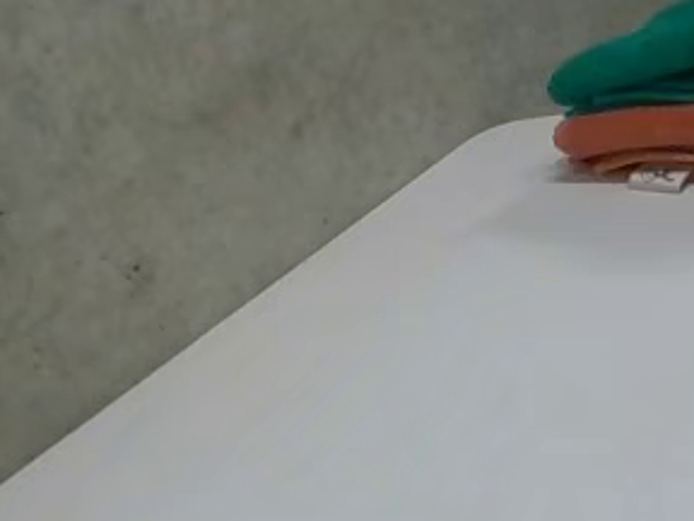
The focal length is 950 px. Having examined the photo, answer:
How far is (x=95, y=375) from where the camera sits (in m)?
0.739

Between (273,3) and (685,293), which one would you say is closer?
(685,293)

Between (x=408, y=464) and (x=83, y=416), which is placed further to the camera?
(x=83, y=416)

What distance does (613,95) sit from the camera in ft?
2.271

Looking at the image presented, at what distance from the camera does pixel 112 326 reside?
747 millimetres

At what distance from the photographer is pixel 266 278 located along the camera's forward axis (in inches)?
33.11

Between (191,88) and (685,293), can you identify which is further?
(191,88)

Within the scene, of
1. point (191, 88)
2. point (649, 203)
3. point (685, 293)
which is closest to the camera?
point (685, 293)

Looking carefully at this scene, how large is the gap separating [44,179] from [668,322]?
454mm

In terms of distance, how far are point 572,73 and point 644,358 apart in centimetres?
29.6

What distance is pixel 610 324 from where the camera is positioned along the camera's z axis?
0.533m

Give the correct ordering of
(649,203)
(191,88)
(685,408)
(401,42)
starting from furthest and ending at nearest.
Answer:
(401,42) > (191,88) > (649,203) > (685,408)

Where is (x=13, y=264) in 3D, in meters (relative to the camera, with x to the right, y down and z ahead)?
(-0.240, 0.001, 0.695)

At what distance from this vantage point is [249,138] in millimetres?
828

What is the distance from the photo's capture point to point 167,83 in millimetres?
772

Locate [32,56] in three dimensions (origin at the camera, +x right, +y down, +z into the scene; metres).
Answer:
(-0.233, -0.152, 0.698)

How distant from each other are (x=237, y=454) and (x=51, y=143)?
11.28 inches

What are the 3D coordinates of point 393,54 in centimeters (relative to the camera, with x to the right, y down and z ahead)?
(4.7, -20.8, 93.8)

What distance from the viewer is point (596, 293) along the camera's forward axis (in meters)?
0.572

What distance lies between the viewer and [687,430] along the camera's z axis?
42.5cm

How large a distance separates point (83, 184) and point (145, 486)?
0.250 meters

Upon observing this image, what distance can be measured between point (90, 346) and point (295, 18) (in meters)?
0.344
